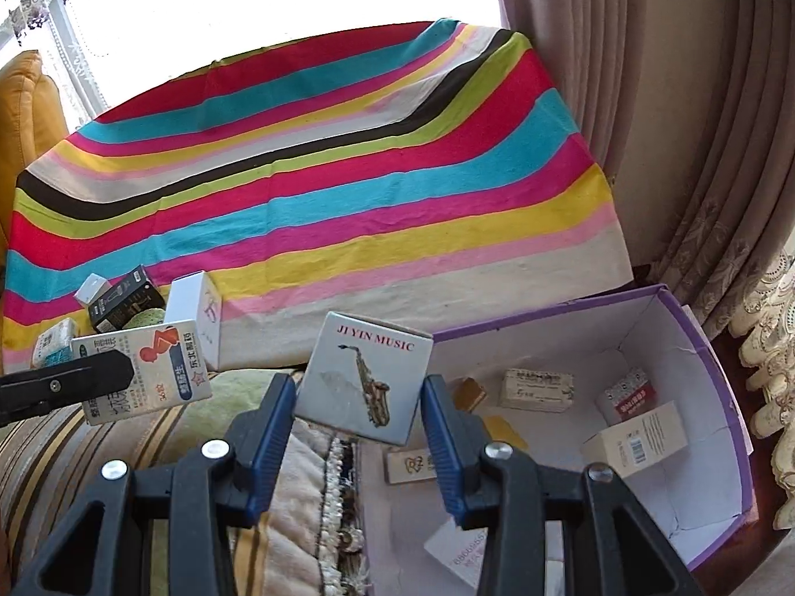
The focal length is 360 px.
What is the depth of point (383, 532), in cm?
25.1
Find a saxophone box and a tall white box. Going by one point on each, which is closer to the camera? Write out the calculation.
Saxophone box: at (364, 374), depth ≈ 11.4 cm
Tall white box: at (194, 298), depth ≈ 28.5 cm
Comparison: 11.4 < 28.5
Closer: saxophone box
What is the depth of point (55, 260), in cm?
44.0
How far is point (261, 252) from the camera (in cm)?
36.8
